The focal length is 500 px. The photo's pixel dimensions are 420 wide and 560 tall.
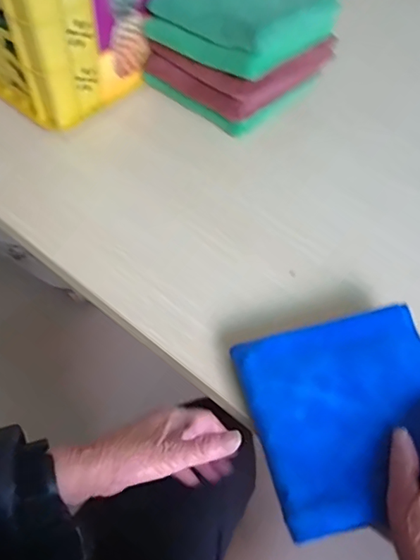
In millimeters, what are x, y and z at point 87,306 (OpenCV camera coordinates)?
(-347, 76, 1391)

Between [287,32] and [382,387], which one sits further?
[287,32]

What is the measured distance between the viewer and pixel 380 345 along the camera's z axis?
0.447 meters

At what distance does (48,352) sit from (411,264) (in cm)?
104.3

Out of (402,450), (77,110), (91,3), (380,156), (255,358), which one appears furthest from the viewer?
(380,156)

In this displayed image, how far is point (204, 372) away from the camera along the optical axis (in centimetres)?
45.6

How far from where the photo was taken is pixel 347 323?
0.459 m

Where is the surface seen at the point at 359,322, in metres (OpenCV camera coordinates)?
(0.135, 0.040, 0.460)

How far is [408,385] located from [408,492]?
9.6 centimetres

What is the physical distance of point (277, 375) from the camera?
42.9cm

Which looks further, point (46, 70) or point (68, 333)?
point (68, 333)

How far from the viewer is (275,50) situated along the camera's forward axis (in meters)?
0.580

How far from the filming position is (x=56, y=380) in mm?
1398

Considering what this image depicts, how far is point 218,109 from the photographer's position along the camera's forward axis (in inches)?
25.05

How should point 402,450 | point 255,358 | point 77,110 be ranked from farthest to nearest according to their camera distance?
1. point 77,110
2. point 255,358
3. point 402,450

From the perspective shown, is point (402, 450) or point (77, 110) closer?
point (402, 450)

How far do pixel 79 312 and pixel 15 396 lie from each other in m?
0.324

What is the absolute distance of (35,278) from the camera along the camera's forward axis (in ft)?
4.641

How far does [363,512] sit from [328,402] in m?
0.086

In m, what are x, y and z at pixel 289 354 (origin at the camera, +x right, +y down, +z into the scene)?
(0.070, 0.067, 0.441)

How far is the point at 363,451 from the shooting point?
39.2 cm

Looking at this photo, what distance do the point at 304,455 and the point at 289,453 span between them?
0.011 meters

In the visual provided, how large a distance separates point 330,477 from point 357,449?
3.2cm
